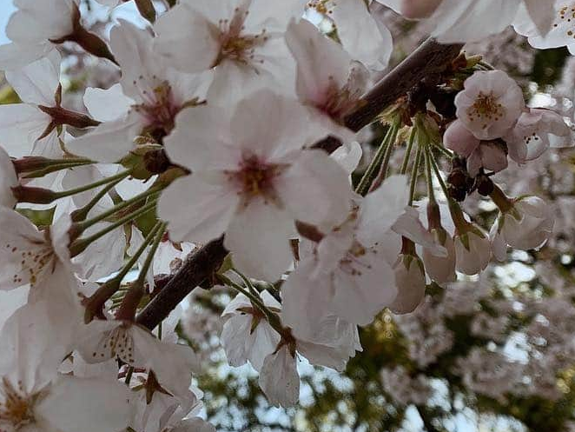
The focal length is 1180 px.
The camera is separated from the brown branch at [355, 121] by 23.6 centimetres.
